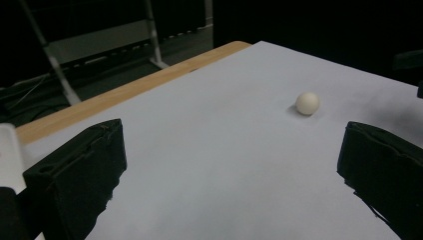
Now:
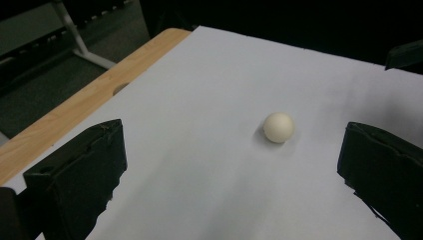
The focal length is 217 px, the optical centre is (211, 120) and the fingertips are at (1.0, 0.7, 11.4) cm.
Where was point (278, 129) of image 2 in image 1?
[307, 103]
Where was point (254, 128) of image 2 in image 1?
[289, 105]
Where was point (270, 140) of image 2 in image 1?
[300, 112]
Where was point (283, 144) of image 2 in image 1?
[310, 116]
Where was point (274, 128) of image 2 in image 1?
[304, 102]
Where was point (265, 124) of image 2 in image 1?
[297, 100]
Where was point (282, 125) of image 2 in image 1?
[310, 100]
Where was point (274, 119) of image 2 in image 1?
[305, 96]
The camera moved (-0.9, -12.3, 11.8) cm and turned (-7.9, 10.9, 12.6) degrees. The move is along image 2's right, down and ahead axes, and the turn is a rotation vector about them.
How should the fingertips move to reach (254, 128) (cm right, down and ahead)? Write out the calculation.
In image 1: (289, 105)
Lens distortion: small
Corrected for the turn = (289, 105) rotated by (7.9, -10.9, -12.6) degrees = (238, 64)
Parallax in y = 64 − 128 = -64 px
Pixels from centre = 64 − 120 = -56 px
Depth = (focal length × move down − pixels from centre × move ahead) / parallax = (217 × (-12.3) − (-56) × 11.8) / (-64) = (-2669.1 − (-660.8)) / (-64) = -2008.3 / (-64) = 31.4 cm
Right of the camera = (x − centre x) × depth / focal length = (254 − 211) × 31.4 / 217 = 6.2 cm
Down from the camera = (y − centre y) × depth / focal length = (128 − 120) × 31.4 / 217 = 1.2 cm
Offset = (right, down, depth) − fingertips = (6.2, 1.2, 31.4) − (1.0, 0.7, 11.4) = (5.2, 0.5, 20.0) cm
Would closing now pinch that exact spot? no
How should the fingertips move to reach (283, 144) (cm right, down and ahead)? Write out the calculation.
In image 1: (310, 116)
Lens distortion: small
Corrected for the turn = (310, 116) rotated by (7.9, -10.9, -12.6) degrees = (259, 71)
Parallax in y = 71 − 144 = -73 px
Pixels from centre = 71 − 120 = -49 px
Depth = (focal length × move down − pixels from centre × move ahead) / parallax = (217 × (-12.3) − (-49) × 11.8) / (-73) = (-2669.1 − (-578.2)) / (-73) = -2090.9 / (-73) = 28.6 cm
Right of the camera = (x − centre x) × depth / focal length = (283 − 211) × 28.6 / 217 = 9.5 cm
Down from the camera = (y − centre y) × depth / focal length = (144 − 120) × 28.6 / 217 = 3.2 cm
Offset = (right, down, depth) − fingertips = (9.5, 3.2, 28.6) − (1.0, 0.7, 11.4) = (8.5, 2.5, 17.2) cm
Would closing now pinch that exact spot? no
